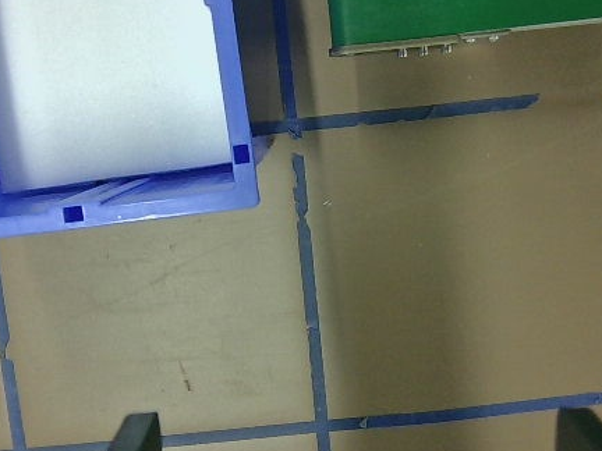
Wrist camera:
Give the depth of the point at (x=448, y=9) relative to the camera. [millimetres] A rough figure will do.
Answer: About 382 mm from the camera.
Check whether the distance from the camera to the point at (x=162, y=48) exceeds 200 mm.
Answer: Yes
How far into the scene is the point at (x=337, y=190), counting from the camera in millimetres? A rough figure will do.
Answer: Depth: 477 mm.
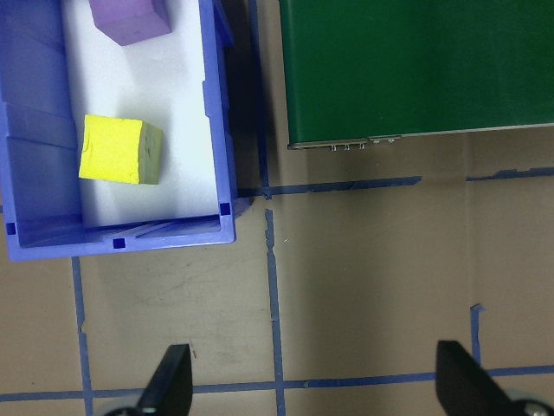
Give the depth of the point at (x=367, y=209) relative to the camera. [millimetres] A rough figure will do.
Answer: About 463 mm from the camera.
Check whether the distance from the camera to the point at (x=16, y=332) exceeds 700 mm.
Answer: No
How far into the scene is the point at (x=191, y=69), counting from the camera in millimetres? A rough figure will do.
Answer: Depth: 441 mm.
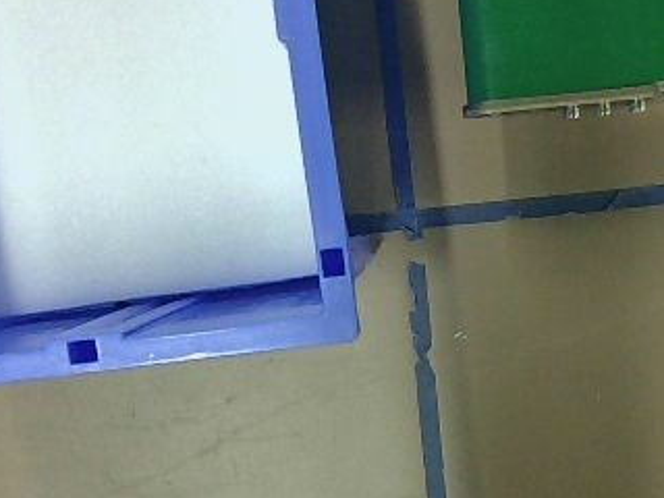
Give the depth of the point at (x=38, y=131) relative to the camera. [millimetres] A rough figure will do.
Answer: About 466 mm from the camera.
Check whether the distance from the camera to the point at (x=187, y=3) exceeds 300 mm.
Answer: Yes
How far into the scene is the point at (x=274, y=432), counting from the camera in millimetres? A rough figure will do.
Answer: Depth: 488 mm.
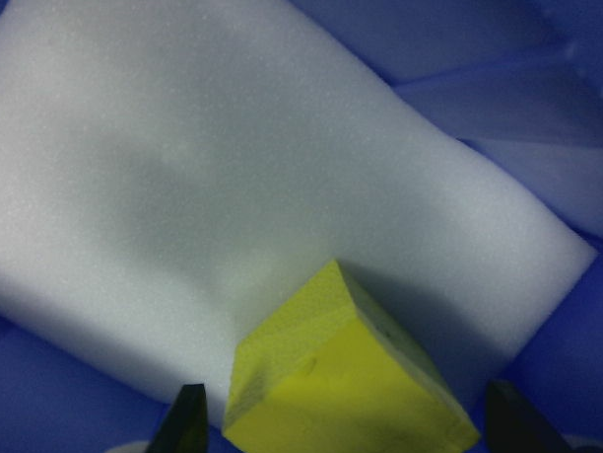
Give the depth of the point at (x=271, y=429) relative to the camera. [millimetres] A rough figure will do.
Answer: About 145 mm from the camera.
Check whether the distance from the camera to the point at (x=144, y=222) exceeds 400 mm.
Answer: No
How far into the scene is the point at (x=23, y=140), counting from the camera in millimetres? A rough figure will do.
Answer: Depth: 177 mm.
